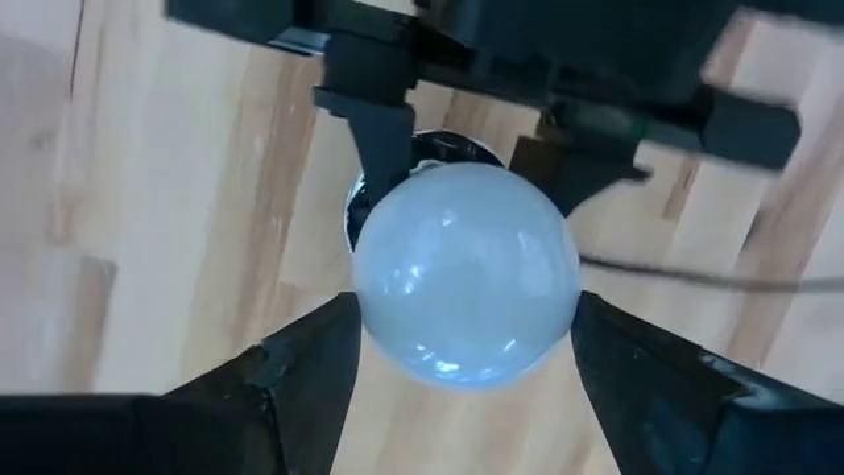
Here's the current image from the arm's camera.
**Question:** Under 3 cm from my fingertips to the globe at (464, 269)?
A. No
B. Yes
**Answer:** B

